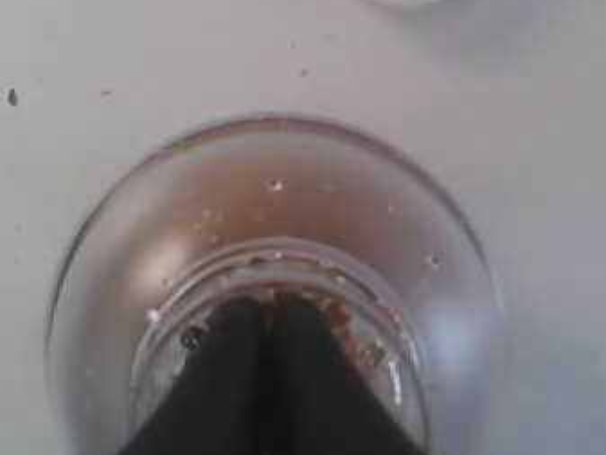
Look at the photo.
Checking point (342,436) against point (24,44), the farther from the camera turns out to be point (24,44).
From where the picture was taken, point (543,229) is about 31.5 cm away.
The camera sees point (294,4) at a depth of 30.6 cm.
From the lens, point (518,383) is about 31.7 cm away.
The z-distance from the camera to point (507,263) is 31.5 cm.
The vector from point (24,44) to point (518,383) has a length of 20.9 cm.
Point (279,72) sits 30.7 cm from the camera.
